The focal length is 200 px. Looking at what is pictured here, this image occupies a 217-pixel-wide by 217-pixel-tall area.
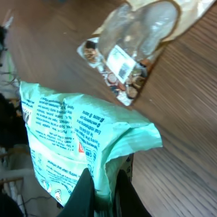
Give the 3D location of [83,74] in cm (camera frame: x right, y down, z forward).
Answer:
(-5.3, -7.2, 41.4)

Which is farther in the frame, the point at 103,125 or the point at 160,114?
the point at 160,114

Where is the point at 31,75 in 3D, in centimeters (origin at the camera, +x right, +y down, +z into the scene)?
(-23.5, -10.2, 59.9)

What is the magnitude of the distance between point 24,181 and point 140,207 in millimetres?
2162

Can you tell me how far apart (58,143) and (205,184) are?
0.192 metres

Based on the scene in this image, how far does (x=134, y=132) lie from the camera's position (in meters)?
0.083

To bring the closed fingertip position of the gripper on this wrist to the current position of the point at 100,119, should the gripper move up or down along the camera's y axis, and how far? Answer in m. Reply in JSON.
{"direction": "up", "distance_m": 0.029}

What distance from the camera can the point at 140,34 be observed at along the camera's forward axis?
0.281 metres

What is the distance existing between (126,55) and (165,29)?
0.064 meters

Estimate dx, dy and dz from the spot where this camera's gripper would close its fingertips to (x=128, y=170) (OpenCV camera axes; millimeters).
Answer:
(9, -4, 1)

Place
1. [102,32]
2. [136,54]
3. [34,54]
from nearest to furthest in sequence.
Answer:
1. [136,54]
2. [102,32]
3. [34,54]

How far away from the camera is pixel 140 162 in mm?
293

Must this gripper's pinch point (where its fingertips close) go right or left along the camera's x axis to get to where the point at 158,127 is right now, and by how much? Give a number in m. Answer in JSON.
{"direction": "right", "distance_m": 0.070}

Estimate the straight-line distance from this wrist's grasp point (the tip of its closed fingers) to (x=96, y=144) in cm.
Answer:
2.1

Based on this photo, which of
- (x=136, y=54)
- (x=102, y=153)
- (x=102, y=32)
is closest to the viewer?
(x=102, y=153)

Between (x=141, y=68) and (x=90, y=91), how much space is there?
0.463 ft

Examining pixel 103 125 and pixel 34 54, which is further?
pixel 34 54

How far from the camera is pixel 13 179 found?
1925 mm

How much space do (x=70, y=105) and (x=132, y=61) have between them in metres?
0.193

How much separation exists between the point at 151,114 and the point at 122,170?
0.684ft

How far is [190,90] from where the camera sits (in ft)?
0.819

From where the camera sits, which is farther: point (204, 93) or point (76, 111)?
point (204, 93)

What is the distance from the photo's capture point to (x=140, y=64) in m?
0.279

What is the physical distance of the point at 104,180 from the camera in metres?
0.079

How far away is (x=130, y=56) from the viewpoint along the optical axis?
0.283m

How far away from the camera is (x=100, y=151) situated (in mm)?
82

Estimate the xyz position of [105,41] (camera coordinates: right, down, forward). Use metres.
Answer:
(-0.005, -0.109, 0.319)
